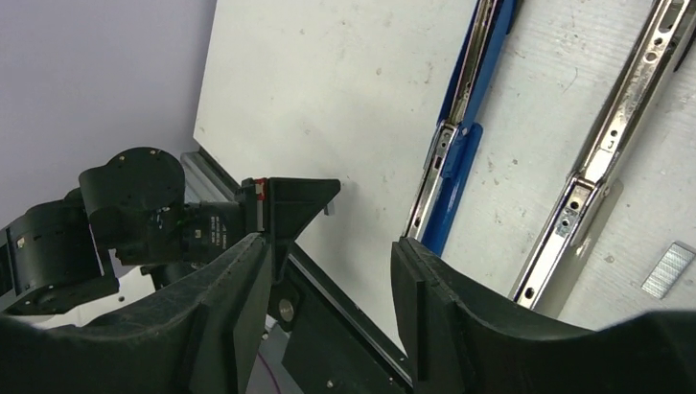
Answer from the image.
Prompt: How far into the scene is the spot at pixel (49, 53), counting from the camera?
a. 54.5 cm
b. 13.9 cm
c. 21.9 cm
d. 34.6 cm
Response: a. 54.5 cm

Prompt: When you look at this picture and think about how far things are from the camera, which would you say is nearer, the spot at pixel (112, 226) or the spot at pixel (379, 132)?
a. the spot at pixel (379, 132)
b. the spot at pixel (112, 226)
Response: b. the spot at pixel (112, 226)

Prompt: Hey, which is nearer the camera, the spot at pixel (655, 291) or the spot at pixel (258, 63)?
a. the spot at pixel (655, 291)
b. the spot at pixel (258, 63)
Response: a. the spot at pixel (655, 291)

Prompt: quick check: the spot at pixel (223, 350) or the spot at pixel (204, 44) closer to cam?
a. the spot at pixel (204, 44)
b. the spot at pixel (223, 350)
Response: b. the spot at pixel (223, 350)

